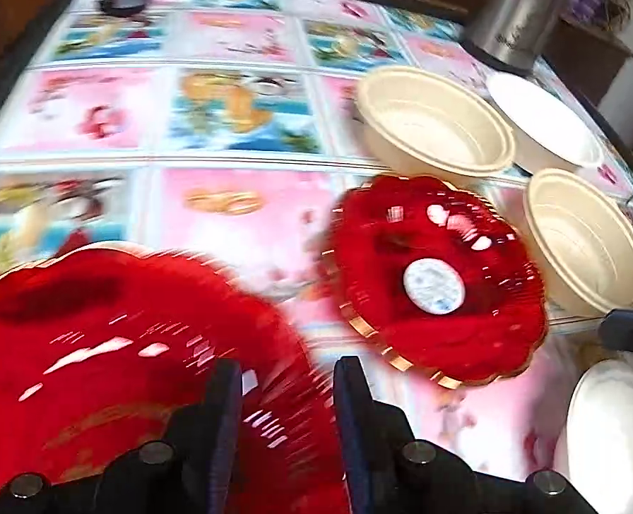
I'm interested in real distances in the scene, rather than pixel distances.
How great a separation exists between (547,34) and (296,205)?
52.3cm

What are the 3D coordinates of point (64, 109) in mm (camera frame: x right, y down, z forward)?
(-222, -133, 326)

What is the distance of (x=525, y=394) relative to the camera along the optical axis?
0.263 metres

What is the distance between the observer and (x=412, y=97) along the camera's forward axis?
0.404m

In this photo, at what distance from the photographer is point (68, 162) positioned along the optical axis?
291 mm

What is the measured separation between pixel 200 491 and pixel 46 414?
16.3 centimetres

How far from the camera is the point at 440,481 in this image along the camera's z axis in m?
0.071

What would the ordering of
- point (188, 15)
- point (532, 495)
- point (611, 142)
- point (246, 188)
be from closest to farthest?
point (532, 495) → point (246, 188) → point (188, 15) → point (611, 142)

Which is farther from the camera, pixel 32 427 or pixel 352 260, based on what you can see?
pixel 352 260

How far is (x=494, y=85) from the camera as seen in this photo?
0.422 metres

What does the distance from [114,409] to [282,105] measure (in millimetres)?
298

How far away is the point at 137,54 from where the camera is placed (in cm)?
39.7

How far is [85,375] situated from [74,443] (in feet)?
0.120

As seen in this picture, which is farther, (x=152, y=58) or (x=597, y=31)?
(x=597, y=31)

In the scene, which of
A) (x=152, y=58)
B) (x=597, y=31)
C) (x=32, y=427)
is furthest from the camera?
(x=597, y=31)

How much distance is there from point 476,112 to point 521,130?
0.157ft

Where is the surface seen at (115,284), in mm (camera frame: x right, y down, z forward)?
(-106, 15, 214)

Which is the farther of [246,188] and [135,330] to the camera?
[246,188]

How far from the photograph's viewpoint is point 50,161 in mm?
288

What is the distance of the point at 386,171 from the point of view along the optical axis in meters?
0.360

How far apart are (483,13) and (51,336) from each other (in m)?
0.660

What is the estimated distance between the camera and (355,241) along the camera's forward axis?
287 millimetres

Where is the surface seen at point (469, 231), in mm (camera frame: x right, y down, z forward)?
(116, -19, 316)
